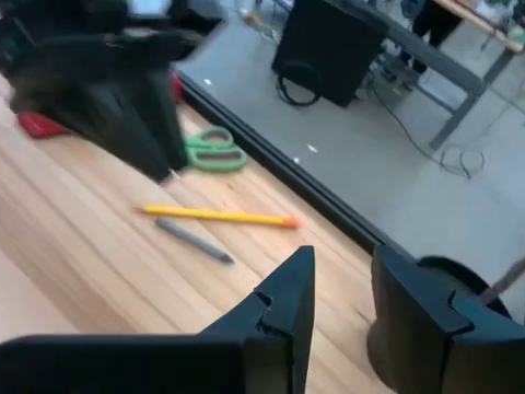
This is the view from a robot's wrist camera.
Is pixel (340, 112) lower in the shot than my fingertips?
no
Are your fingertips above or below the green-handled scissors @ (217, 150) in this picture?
below
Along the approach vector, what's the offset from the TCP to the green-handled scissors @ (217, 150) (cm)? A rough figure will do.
35 cm
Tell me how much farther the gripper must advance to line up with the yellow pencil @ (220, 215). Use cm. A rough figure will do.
27 cm
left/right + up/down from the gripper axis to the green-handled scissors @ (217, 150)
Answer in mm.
left: 133 mm, down: 44 mm
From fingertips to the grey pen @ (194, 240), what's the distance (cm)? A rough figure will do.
28 cm
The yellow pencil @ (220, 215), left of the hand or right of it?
left
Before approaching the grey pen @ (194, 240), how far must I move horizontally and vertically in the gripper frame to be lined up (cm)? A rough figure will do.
left: 13 cm, down: 11 cm
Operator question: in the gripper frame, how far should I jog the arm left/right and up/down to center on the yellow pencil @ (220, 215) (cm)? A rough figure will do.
left: 11 cm, down: 10 cm
